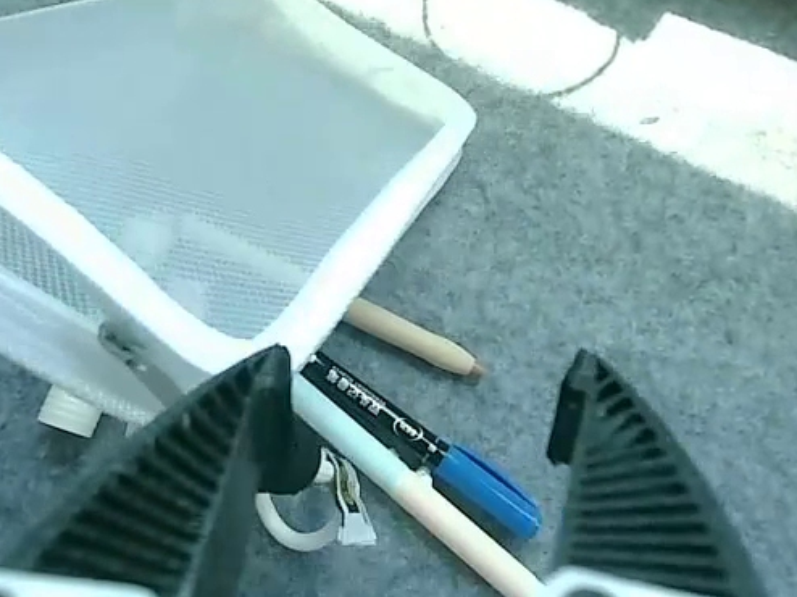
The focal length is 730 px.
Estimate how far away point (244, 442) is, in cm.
10.4
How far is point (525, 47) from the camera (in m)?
0.33
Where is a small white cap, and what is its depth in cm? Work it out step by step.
Pixel: (65, 413)
Edges: (44, 401), (95, 427)
Size in the image = sqrt((95 - 44)^2 + (427 - 401)^2) = 57 px
Actual size ≈ 2.0 cm
Distance = focal length * actual size / size in the image = 730 * 2.0 / 57 = 25.6 cm
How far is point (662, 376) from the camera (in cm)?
28.2
